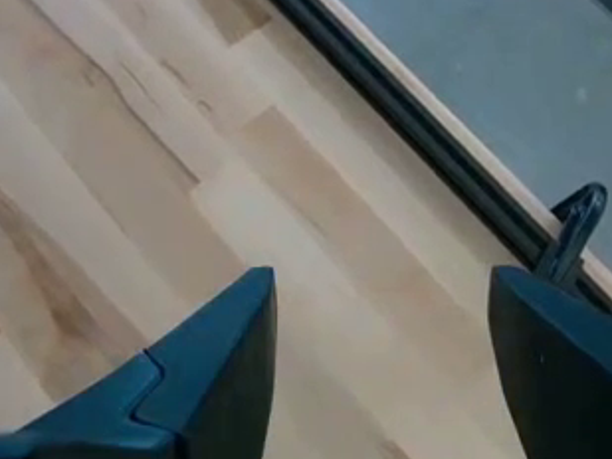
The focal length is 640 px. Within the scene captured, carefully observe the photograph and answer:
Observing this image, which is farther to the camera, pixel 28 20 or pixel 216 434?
pixel 28 20

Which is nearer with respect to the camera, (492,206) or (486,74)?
(492,206)

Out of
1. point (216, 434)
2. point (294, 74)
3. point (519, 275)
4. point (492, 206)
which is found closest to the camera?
point (216, 434)

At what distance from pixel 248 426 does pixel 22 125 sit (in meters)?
0.390

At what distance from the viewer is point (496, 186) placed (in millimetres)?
424

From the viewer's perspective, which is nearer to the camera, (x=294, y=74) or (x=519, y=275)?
(x=519, y=275)

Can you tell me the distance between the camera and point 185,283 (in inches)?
15.76

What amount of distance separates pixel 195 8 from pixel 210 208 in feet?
0.504

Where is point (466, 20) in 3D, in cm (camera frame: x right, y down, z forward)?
(40.0, -52.0, 155.7)

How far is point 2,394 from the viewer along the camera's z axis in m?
0.372

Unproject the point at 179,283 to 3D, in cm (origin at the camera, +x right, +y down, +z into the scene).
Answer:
(-7.7, 3.3, 40.0)

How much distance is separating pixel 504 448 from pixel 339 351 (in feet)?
0.373

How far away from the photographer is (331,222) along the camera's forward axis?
0.421 m

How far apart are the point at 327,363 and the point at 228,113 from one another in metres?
0.178

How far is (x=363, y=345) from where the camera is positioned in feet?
1.307

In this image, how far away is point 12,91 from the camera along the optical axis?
428mm

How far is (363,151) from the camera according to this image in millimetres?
439

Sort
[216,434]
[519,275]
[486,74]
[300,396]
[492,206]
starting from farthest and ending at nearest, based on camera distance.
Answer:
1. [486,74]
2. [492,206]
3. [300,396]
4. [519,275]
5. [216,434]

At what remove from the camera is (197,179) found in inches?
16.60

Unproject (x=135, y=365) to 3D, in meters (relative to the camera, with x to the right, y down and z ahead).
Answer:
(-0.019, 0.015, 0.073)

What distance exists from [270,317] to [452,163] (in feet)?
1.149

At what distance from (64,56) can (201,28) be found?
0.094m

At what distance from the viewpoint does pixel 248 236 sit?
0.413 m
